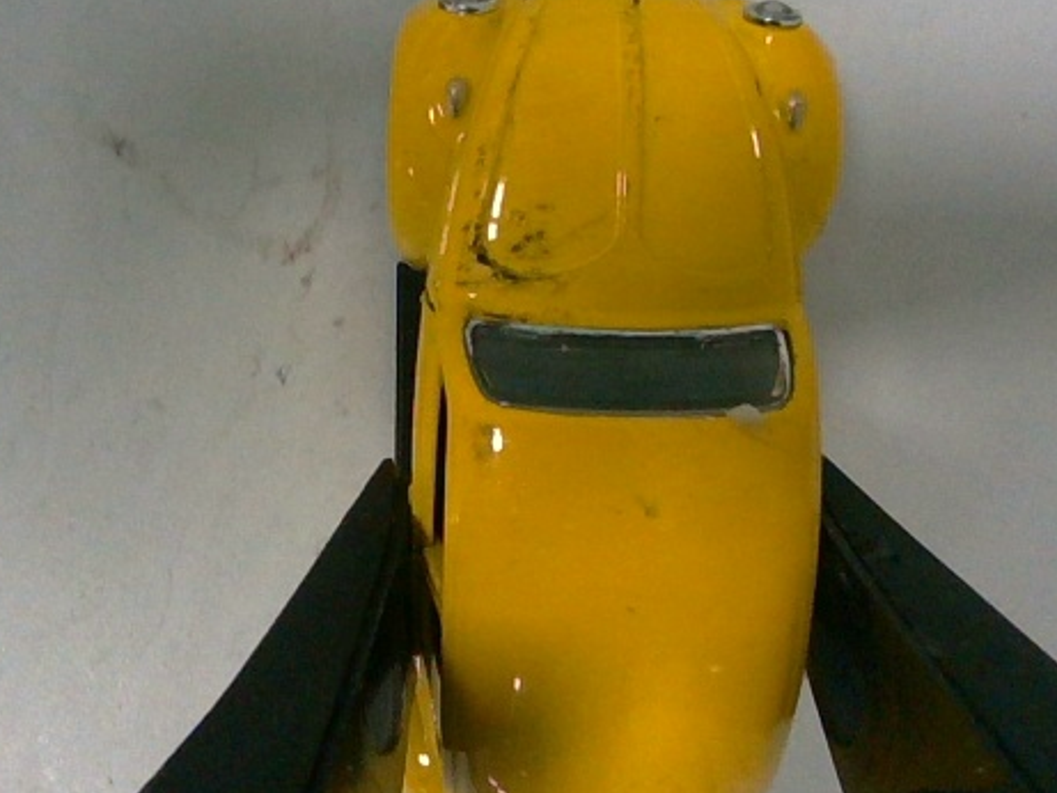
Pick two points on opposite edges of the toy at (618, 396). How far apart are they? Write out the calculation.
Actual size ≈ 3.7 cm
Endpoints: (416, 396), (817, 396)
Apparent size = 817 - 416 = 401 px
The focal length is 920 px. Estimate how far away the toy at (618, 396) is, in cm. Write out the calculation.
Depth = focal length * actual size / apparent size = 920 * 3.7 / 401 = 8.5 cm
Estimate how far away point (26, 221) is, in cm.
10.9
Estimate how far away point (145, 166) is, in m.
0.110
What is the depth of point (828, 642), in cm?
8.2
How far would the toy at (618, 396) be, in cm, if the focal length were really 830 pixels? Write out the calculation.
Depth = focal length * actual size / apparent size = 830 * 3.7 / 401 = 7.7 cm
